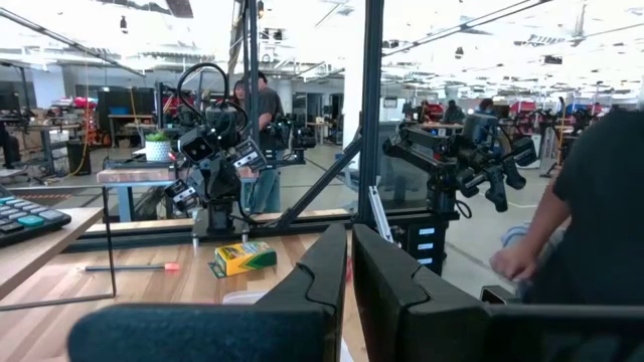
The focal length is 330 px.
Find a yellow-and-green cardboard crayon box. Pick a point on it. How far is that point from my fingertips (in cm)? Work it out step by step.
Where the fingertips would meet: at (354, 240), depth ≈ 11.0 cm
Yellow-and-green cardboard crayon box: at (245, 256), depth ≈ 59.5 cm
Ahead = object depth − fingertip depth = 59.5 − 11.0 = 48.5 cm
Right of the fingertips ≈ -15.5 cm
Down from the fingertips ≈ 11.4 cm
Distance = √(ahead² + right² + down²) = √(48.5² + (-15.5)² + 11.4²) = 52.2 cm
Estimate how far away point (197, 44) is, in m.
3.999
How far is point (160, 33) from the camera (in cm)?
390.4
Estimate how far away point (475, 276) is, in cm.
223.1
